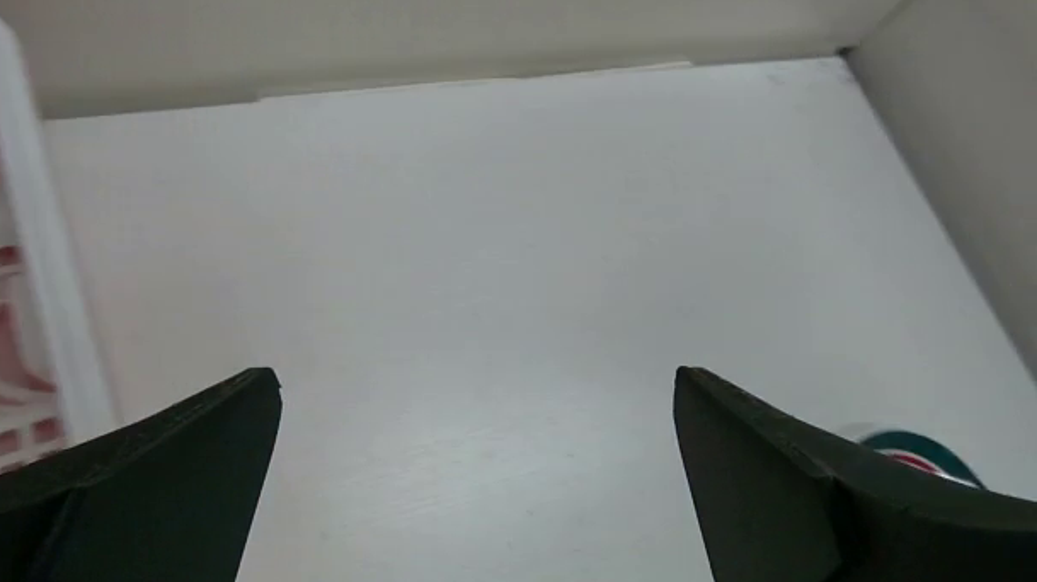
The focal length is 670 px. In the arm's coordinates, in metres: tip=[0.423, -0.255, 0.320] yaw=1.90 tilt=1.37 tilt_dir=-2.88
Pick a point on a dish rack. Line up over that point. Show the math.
Dish rack: at (28, 393)
Where the gripper would land: (351, 548)
Error right in the picture ≈ -0.188 m
Error up in the picture ≈ 0.073 m
Picture right, in the arm's axes = (cos(yaw), sin(yaw)) = (cos(1.90), sin(1.90)) = (-0.323, 0.946)
Picture up, in the arm's axes = (-sin(yaw), cos(yaw)) = (-0.946, -0.323)
Move = error right × picture right + error up × picture up = -0.188 × (-0.323, 0.946) + 0.073 × (-0.946, -0.323) = (-0.008, -0.201) m
Target = tip + move = (0.423, -0.255) + (-0.008, -0.201) = (0.415, -0.456) m
Length of the move = √((-0.008)² + (-0.201)²) = 0.201 m
Lined up before moving (within 0.02 m)? 0.201 ≥ 0.02, so no
